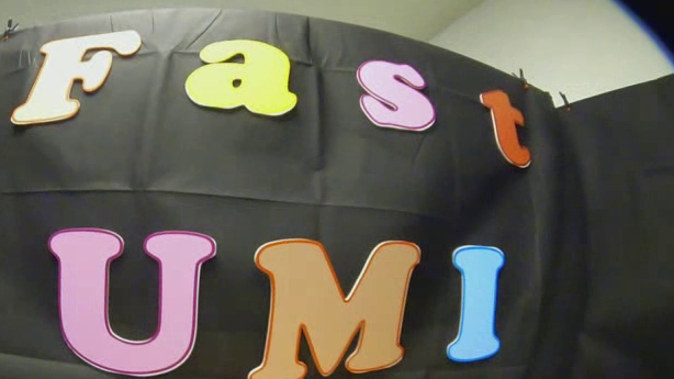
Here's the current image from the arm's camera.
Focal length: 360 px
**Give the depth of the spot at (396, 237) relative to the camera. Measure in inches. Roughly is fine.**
26

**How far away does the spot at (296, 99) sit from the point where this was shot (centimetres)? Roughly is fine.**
71

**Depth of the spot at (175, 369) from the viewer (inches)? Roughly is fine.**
18

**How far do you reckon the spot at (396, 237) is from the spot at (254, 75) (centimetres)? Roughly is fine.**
47

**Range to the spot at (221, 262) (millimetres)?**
546

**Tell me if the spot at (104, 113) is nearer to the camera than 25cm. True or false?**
False.

